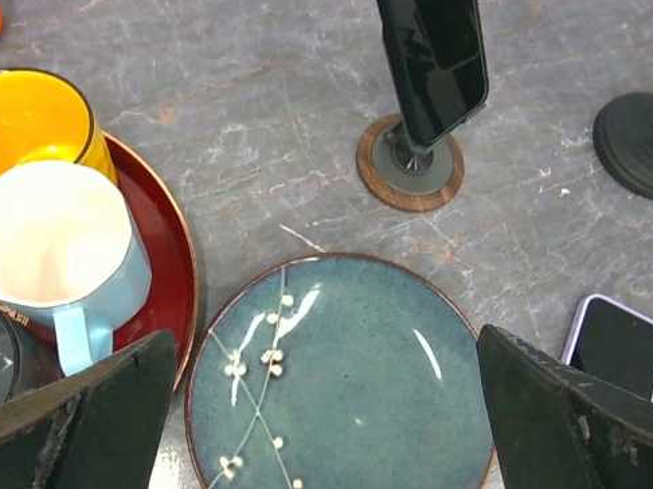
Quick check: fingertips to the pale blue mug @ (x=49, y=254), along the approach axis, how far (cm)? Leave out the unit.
9.8
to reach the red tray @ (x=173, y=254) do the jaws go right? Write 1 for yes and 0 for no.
0
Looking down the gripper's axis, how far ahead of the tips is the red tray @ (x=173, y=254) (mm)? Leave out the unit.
176
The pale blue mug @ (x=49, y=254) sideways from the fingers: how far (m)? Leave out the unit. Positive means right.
-0.143
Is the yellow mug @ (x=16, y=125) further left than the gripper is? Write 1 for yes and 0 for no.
1
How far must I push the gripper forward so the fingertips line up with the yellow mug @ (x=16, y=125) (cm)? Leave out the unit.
21.7
